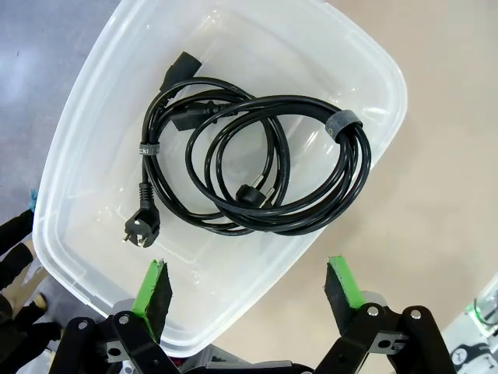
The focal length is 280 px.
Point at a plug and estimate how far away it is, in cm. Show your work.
Pixel: (142, 226)
Edges: (137, 245), (153, 191)
Size in the image = √((153 - 137)² + (245 - 191)²) = 56 px
Real size ≈ 6.1 cm
Depth = focal length × real size / size in the image = 280 × 6.1 / 56 = 30.5 cm
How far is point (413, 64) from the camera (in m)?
0.247
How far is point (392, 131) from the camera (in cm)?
16.8
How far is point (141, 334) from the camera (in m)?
0.083
